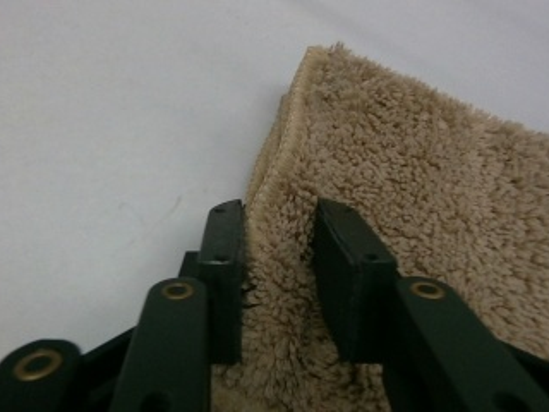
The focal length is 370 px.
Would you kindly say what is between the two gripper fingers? A folded, fluffy tan cloth
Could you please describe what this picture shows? A black two-fingered gripper is positioned around the edge of a folded, fluffy tan cloth lying on a plain whitish surface.
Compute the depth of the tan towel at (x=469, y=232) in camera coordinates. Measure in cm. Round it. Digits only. 11
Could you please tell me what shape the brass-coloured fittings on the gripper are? They are round, like small rings.
